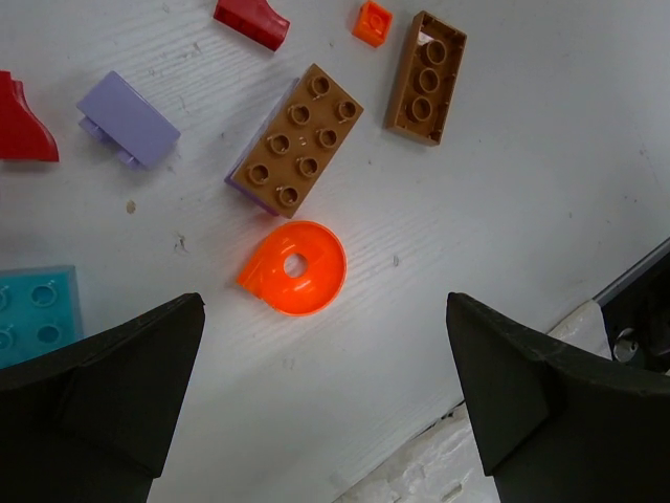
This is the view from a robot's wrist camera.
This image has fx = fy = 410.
Suppose I flip the picture like a mirror. Where does the brown eight-stud brick at pixel (296, 138) land relative to the lilac brick at pixel (128, 117): right or left?
[1] left
[2] right
1

Which is horizontally closer to the right edge of the image, the lilac brick at pixel (128, 117) or the brown eight-stud brick at pixel (296, 138)?
[1] the brown eight-stud brick
[2] the lilac brick
1

Looking from the bottom of the picture upward, is the teal brick at pixel (37, 314) seen later than the brown eight-stud brick at pixel (296, 138)?
[1] no
[2] yes
1

